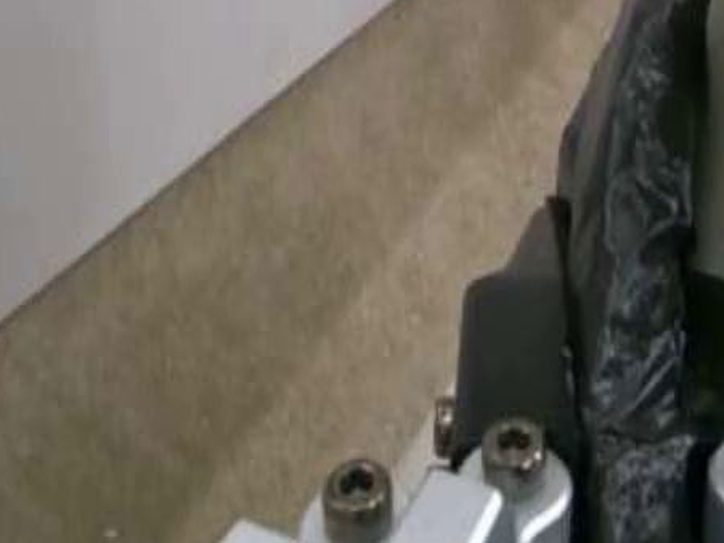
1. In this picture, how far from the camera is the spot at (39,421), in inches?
19.9 in
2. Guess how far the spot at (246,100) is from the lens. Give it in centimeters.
64.4 cm
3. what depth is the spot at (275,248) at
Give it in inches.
24.6 in
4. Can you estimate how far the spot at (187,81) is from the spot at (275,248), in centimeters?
11.9 cm
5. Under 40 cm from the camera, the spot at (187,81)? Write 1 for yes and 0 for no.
0
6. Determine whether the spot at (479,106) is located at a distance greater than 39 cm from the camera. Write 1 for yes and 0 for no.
1
